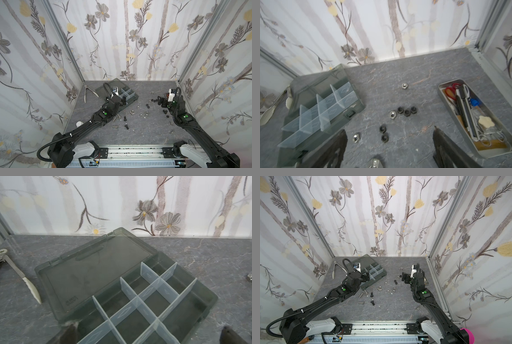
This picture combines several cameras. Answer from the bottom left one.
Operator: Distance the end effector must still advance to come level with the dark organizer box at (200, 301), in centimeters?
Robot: The dark organizer box at (200, 301) is 22.2 cm ahead.
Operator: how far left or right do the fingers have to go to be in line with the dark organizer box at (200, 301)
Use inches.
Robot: From here, 5.6 in right.
